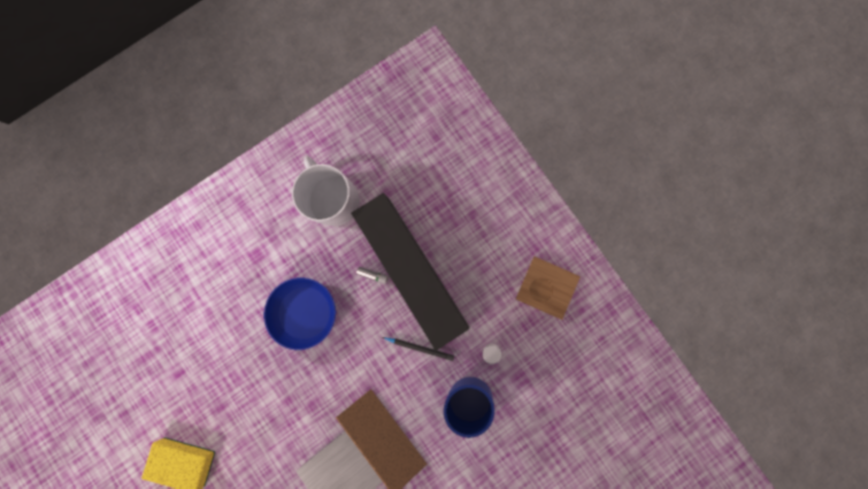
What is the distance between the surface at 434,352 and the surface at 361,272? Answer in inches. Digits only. 6.9
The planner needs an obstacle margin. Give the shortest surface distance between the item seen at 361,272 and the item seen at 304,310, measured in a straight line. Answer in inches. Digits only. 2.0
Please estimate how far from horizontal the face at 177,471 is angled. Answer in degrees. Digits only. 0
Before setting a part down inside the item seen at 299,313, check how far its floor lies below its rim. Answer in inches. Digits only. 1.1
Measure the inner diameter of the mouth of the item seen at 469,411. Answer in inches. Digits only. 2.6
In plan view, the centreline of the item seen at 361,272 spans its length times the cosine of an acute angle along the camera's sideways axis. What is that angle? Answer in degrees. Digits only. 20
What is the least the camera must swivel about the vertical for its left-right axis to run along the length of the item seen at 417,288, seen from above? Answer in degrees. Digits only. 58
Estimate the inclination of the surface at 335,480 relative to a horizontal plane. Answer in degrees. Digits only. 0
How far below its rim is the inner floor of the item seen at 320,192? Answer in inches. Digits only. 3.5
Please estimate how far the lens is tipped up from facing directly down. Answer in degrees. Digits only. 6
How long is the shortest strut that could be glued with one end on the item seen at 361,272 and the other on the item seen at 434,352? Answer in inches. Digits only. 3.3
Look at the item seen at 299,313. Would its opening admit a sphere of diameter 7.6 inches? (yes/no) no
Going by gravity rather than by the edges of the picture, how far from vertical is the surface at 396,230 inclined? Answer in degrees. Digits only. 90
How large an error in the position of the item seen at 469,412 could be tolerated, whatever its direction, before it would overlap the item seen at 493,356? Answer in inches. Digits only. 1.2
